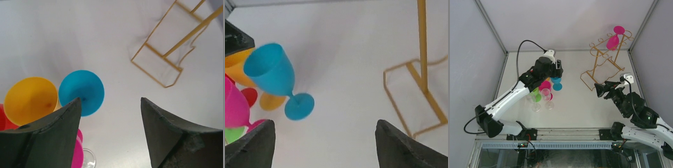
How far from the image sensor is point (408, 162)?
0.09m

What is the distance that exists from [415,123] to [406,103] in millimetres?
47

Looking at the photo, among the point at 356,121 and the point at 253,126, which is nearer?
the point at 356,121

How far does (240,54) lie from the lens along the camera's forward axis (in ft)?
1.76

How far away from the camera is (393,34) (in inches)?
24.93

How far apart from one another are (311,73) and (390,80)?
0.20 m

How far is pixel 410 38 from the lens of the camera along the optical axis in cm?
61.0

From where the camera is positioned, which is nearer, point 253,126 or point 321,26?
point 253,126

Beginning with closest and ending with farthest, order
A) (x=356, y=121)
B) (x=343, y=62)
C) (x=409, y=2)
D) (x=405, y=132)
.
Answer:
1. (x=405, y=132)
2. (x=356, y=121)
3. (x=343, y=62)
4. (x=409, y=2)

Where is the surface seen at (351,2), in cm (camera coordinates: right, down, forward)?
(4.4, -24.3, 76.2)

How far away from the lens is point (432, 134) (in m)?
0.46

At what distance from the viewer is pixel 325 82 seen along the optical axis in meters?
0.60

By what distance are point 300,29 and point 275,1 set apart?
0.771 feet

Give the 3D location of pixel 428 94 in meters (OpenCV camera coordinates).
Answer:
(0.166, 0.019, 0.455)

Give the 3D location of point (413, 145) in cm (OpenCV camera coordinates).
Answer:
(3.2, 2.5, 10.2)

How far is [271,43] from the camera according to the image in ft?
1.55

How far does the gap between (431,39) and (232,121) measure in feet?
1.54

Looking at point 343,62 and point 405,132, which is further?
point 343,62

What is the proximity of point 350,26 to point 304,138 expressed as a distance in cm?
33.9

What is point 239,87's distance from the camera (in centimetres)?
67.6

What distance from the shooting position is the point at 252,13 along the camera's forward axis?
895 mm

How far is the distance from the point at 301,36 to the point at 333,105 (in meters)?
0.27

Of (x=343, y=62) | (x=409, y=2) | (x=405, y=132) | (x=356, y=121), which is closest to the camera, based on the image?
(x=405, y=132)
